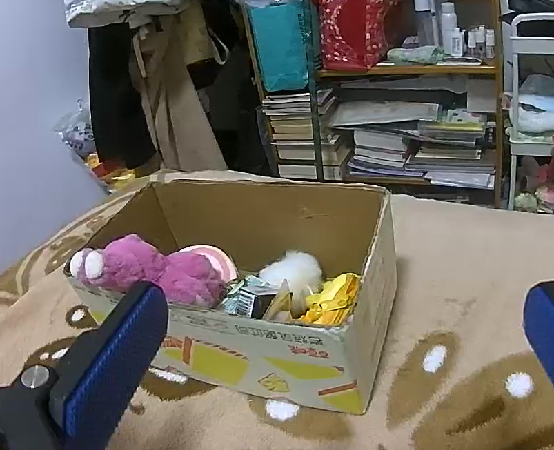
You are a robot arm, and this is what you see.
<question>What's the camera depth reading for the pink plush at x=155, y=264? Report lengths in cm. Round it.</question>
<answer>Roughly 30 centimetres.</answer>
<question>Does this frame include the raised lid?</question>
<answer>No.</answer>
